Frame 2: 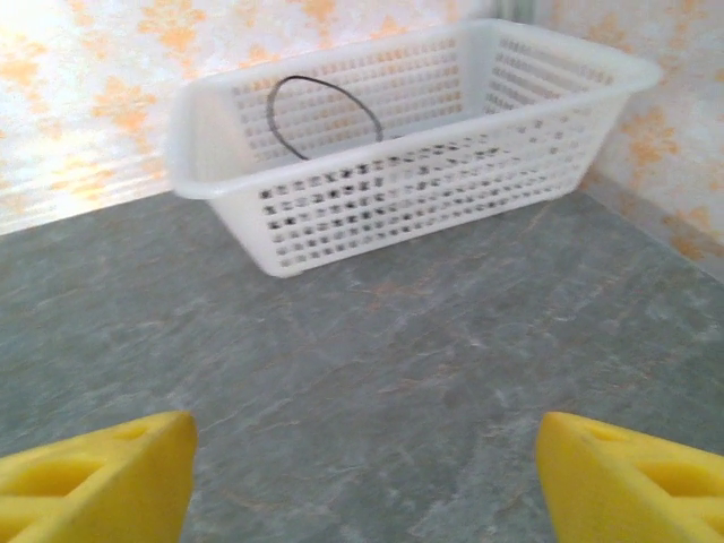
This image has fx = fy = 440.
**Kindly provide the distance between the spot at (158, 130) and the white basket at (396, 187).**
302 millimeters

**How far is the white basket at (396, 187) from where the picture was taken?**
300 millimeters

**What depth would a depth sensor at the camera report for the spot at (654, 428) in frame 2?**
220 millimeters

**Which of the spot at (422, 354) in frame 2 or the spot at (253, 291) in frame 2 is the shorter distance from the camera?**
the spot at (422, 354) in frame 2

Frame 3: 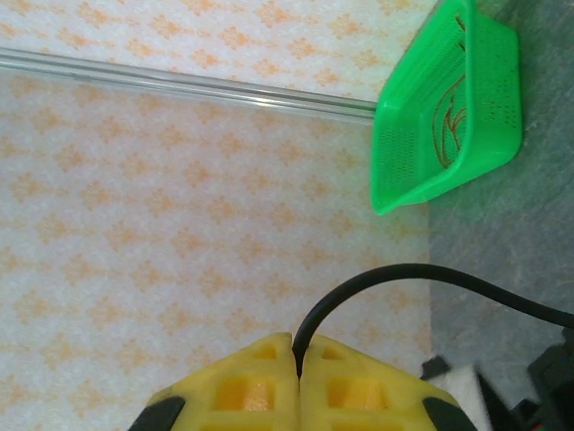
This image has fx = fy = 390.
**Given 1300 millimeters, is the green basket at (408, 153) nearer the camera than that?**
yes

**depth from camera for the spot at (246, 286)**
745 millimeters

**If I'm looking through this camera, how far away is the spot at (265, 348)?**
83 millimeters

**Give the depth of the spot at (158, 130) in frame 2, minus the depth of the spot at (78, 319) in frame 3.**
-241 millimeters

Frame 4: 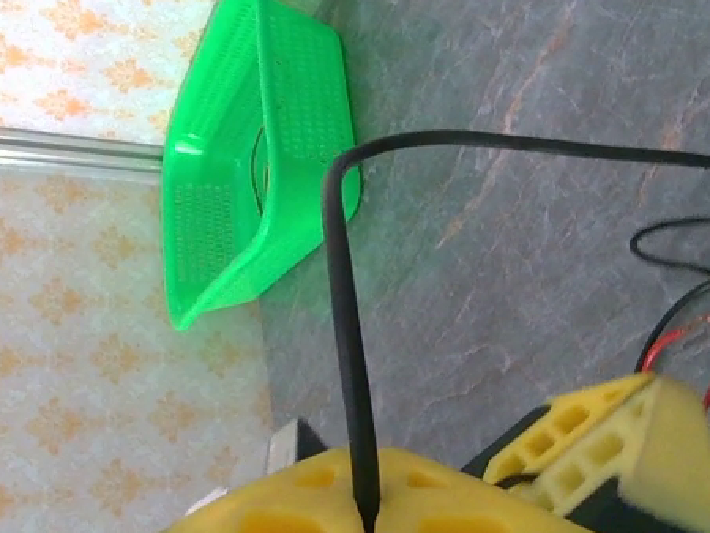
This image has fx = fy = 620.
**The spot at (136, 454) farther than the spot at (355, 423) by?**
621 millimeters

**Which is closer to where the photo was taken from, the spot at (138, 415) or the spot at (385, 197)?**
the spot at (385, 197)

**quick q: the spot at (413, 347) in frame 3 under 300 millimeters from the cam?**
no

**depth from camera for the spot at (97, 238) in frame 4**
773 millimeters

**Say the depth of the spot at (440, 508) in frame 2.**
204 millimeters

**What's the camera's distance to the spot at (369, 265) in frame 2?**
347 millimeters

